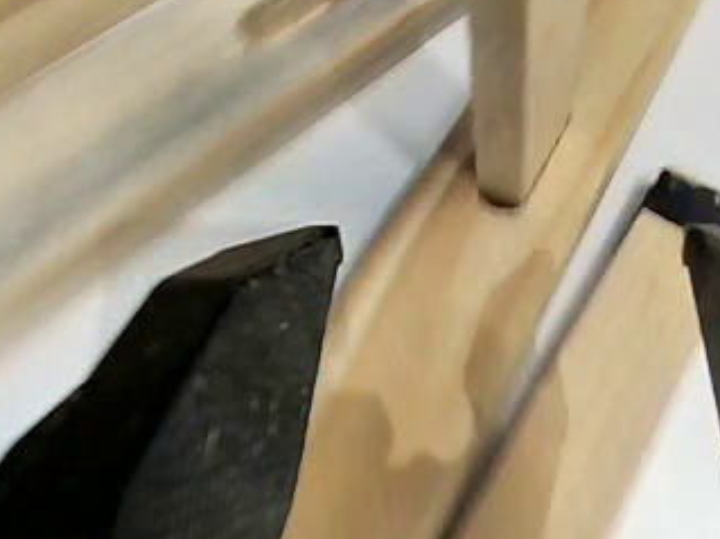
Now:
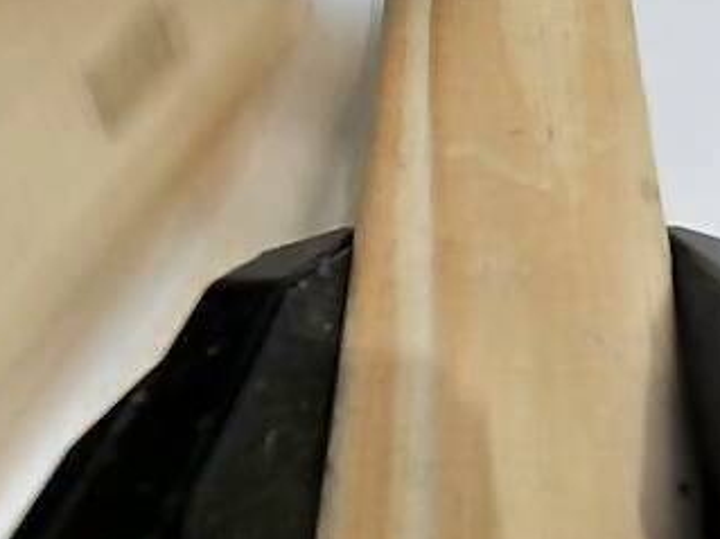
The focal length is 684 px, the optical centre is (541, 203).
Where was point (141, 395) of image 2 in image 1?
on the gripper
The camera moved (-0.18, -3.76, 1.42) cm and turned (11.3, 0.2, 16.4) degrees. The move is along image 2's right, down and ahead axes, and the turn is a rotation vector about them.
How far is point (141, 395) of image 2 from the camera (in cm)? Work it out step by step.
Match in image 1: it moves with the camera, so can't triangulate
Depth ≈ 6.0 cm
